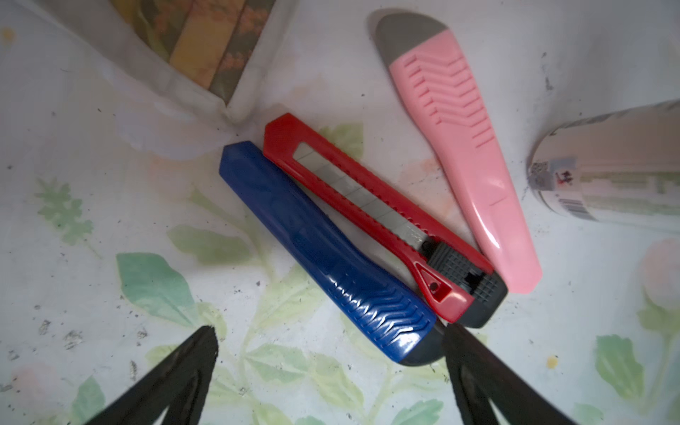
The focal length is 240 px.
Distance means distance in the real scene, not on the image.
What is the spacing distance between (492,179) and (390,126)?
59mm

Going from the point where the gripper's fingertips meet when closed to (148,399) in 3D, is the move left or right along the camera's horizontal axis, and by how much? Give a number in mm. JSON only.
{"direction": "left", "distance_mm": 48}

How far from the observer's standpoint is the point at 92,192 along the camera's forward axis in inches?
4.95

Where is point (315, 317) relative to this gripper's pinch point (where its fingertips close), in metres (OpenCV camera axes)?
(-0.011, 0.011, 0.044)

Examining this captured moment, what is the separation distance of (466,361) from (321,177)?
0.092 metres

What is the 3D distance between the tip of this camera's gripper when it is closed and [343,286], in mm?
30

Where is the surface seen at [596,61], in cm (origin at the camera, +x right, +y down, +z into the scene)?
(14.4, -7.4, 13.0)

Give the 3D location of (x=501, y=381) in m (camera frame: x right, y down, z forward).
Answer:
(0.047, 0.046, 0.066)

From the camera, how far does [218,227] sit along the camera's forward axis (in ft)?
0.428

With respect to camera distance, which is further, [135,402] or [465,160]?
[465,160]

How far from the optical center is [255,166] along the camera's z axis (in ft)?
0.395

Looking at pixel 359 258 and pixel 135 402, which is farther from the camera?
pixel 359 258

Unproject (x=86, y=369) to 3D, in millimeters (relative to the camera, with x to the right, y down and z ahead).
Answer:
(-141, 88, 136)

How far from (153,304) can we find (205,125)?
0.320 ft

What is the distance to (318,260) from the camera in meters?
0.121

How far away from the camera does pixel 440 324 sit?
0.131 m

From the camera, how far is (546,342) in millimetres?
149

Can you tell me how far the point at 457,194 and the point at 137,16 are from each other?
0.184 metres

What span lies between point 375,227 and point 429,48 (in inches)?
3.31

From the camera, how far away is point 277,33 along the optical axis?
0.121m

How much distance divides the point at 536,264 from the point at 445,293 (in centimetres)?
5.8

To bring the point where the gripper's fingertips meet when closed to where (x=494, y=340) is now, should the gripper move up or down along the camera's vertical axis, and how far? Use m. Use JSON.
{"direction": "down", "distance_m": 0.028}

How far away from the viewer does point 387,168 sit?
5.21 inches

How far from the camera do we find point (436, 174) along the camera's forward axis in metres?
0.134
